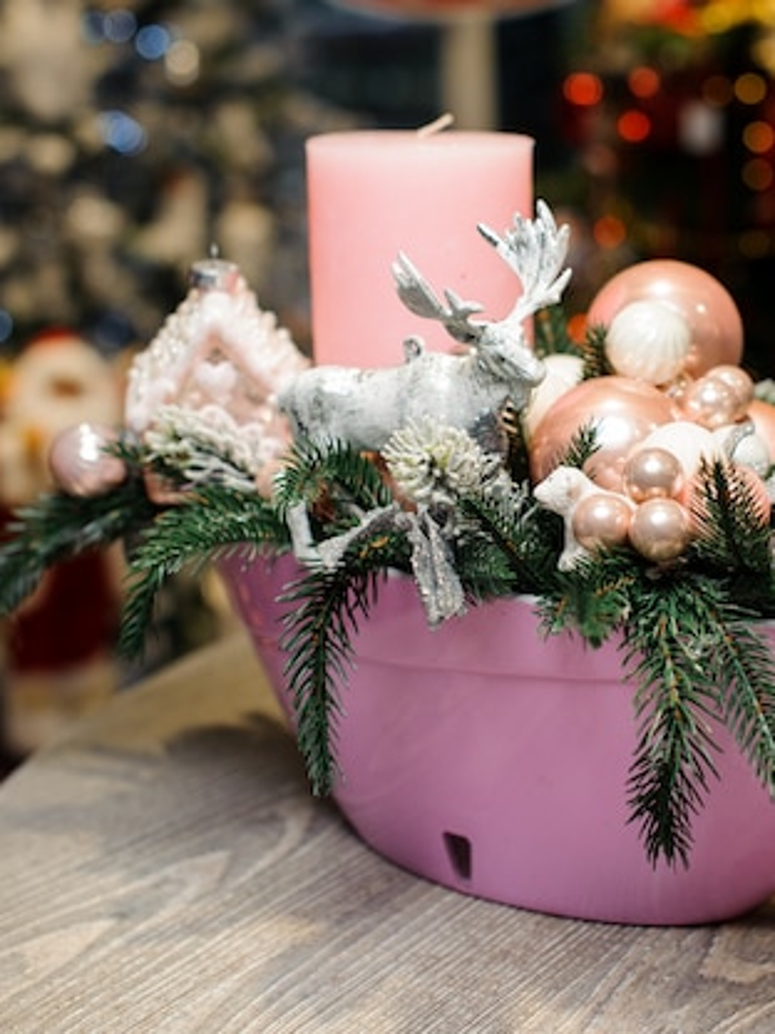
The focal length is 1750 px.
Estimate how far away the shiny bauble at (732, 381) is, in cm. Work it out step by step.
Edge pixels: (709, 369), (751, 401)
Actual span ≈ 2.5 cm
Apparent span = √((751 - 709)² + (401 - 369)²) = 53 px
Distance from the camera = focal length × actual span / apparent span = 1750 × 2.5 / 53 = 82.5 cm
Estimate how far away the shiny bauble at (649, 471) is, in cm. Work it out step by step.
Edge pixels: (622, 474), (683, 474)
Actual span ≈ 2.5 cm
Apparent span = 683 - 622 = 61 px
Distance from the camera = focal length × actual span / apparent span = 1750 × 2.5 / 61 = 71.7 cm
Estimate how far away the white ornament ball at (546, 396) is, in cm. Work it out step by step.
Edge pixels: (583, 360), (523, 425)
Actual span ≈ 4.4 cm
Apparent span = √((583 - 523)² + (425 - 360)²) = 88 px
Distance from the camera = focal length × actual span / apparent span = 1750 × 4.4 / 88 = 87.5 cm
